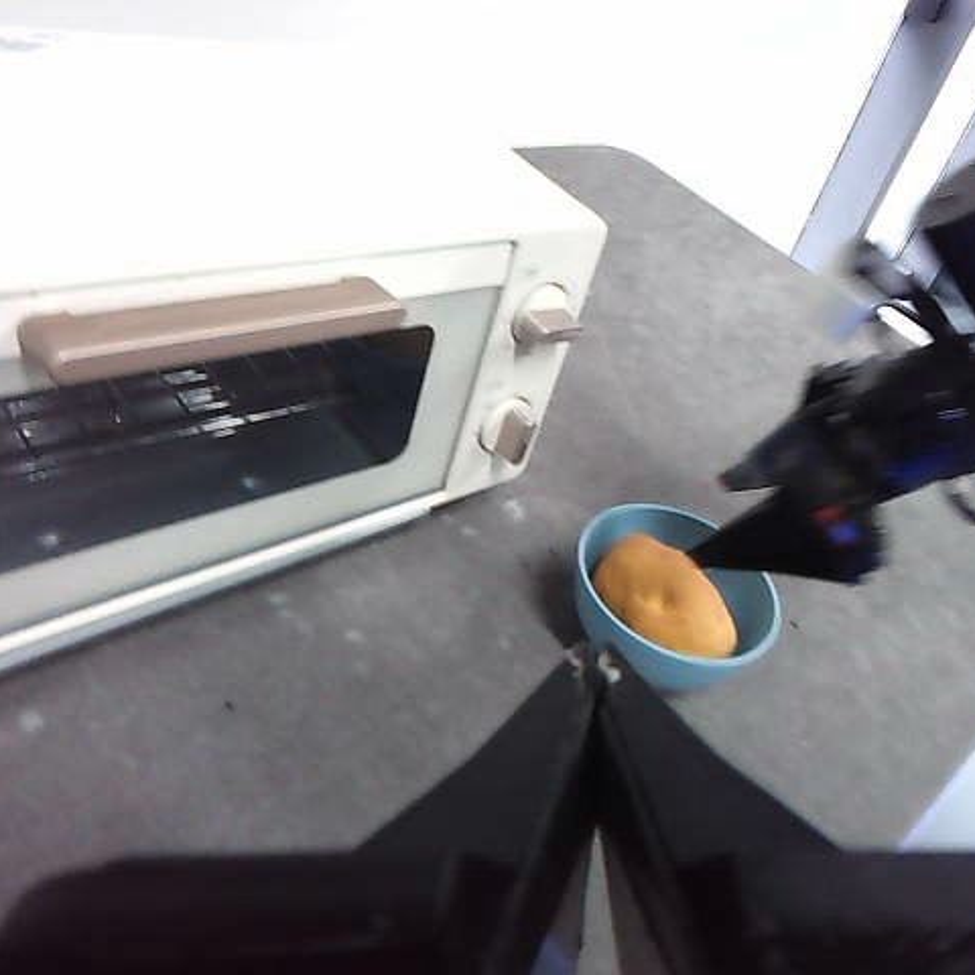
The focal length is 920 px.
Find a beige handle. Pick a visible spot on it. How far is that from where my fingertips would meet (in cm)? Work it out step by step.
Where the fingertips would meet: pixel (601, 710), depth: about 12.3 cm
Beige handle: pixel (94, 346), depth: about 29.7 cm
Forward = object depth - fingertip depth = 29.7 - 12.3 = 17.4 cm
Right of the fingertips: about -16.1 cm
Down from the fingertips: about -7.5 cm
Distance = sqrt(forward^2 + right^2 + down^2) = sqrt(17.4^2 + (-16.1)^2 + (-7.5)^2) = 24.9 cm
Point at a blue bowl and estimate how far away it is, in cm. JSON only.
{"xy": [748, 590], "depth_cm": 54.2}
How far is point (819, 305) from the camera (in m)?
1.01
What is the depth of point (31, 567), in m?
0.37
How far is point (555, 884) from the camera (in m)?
0.09
